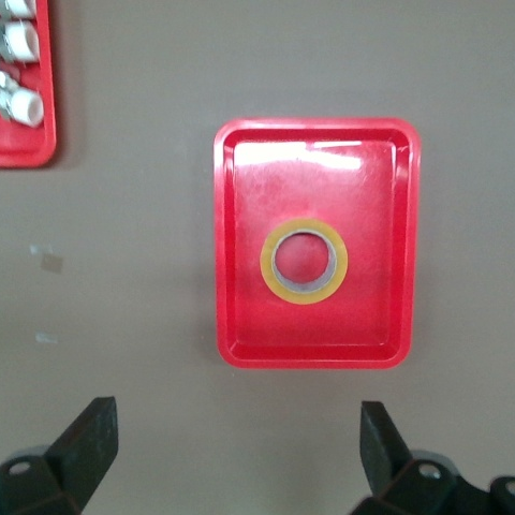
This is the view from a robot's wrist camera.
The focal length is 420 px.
Where in the image can you see any tray? -> <246, 311>
Point to any tape, then give the depth in millimetres. -> <304, 261>, 579 mm
